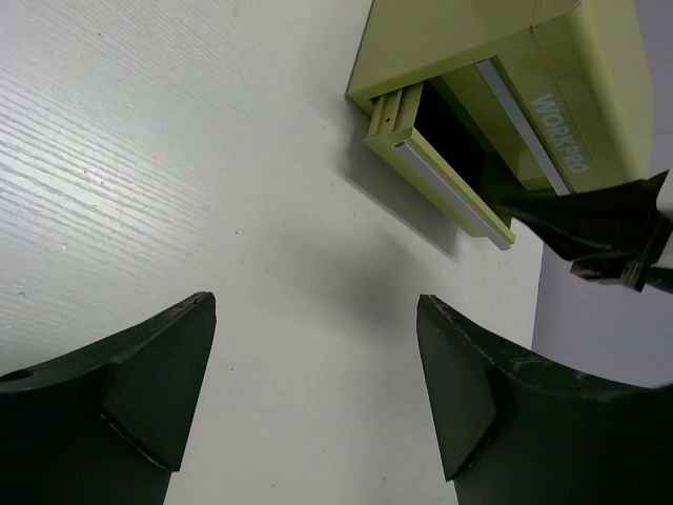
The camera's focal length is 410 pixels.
Tell me which of the spot at 115,165 and the spot at 548,153 sits nearer to the lens. spot at 115,165
At what distance from the camera does the spot at 472,79 appear? Measure in m. No need to be exact. Leave out the unit. 0.35
What's the depth of the spot at 491,298 in this frame? Measure in m. No need to be exact. Leave out the unit. 0.64
